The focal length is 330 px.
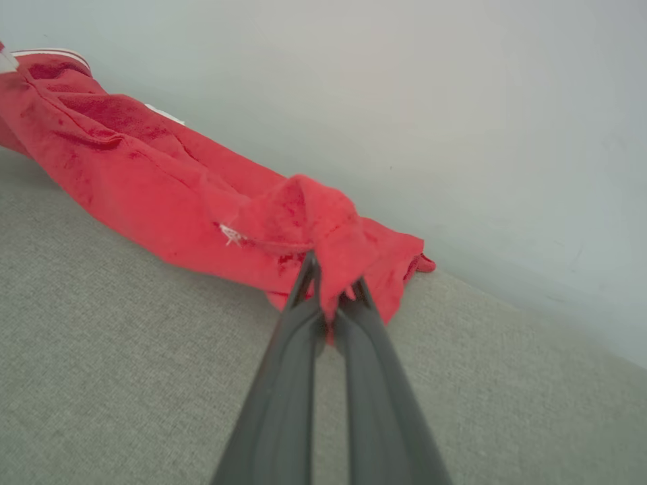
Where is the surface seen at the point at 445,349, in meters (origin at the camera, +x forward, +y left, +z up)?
(0.238, -0.088, -0.077)

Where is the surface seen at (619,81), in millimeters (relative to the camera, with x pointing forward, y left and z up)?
(253, -240, 131)

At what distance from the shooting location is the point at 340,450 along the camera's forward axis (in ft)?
0.600

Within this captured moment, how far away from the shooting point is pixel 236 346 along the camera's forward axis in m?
0.210

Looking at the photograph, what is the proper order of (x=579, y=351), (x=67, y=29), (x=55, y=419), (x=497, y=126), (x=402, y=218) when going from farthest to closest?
(x=67, y=29), (x=402, y=218), (x=497, y=126), (x=579, y=351), (x=55, y=419)

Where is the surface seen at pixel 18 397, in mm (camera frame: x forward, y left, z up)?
(171, 165, -84)

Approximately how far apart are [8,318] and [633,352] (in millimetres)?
644

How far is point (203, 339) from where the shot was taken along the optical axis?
0.209 m

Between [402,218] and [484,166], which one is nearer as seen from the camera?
[484,166]

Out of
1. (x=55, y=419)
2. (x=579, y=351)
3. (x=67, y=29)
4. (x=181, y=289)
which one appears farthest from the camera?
(x=67, y=29)

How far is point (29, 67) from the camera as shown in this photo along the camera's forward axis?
0.702ft

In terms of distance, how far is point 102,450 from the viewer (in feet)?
0.538

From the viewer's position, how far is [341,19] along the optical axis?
0.325 metres

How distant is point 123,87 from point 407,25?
49.9 centimetres

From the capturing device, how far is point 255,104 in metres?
0.443

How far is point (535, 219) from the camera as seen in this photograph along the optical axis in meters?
0.363

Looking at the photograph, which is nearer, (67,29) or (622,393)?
(622,393)

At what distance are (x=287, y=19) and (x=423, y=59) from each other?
15.5 cm

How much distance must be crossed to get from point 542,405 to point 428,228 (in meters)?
0.254

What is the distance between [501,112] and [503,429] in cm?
27.3

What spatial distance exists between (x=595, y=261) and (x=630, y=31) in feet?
0.769

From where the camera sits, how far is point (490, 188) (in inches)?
14.37

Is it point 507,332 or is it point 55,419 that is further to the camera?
point 507,332
